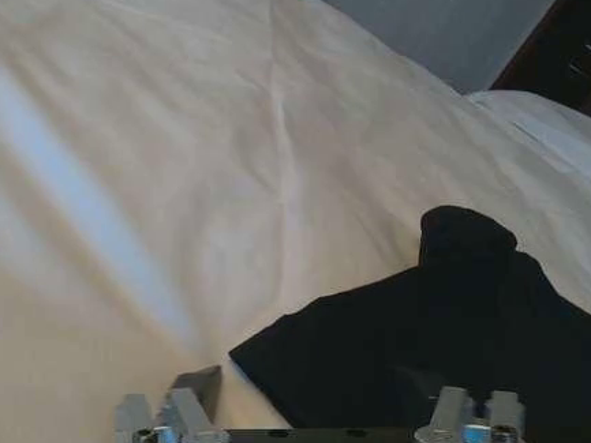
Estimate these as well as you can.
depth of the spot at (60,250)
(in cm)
21.1 cm
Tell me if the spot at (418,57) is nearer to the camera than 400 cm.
yes
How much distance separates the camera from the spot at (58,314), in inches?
7.3 in
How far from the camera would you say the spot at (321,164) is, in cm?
39.8 cm
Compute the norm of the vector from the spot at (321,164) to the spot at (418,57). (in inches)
125.0 in
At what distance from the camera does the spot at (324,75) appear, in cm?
63.7 cm
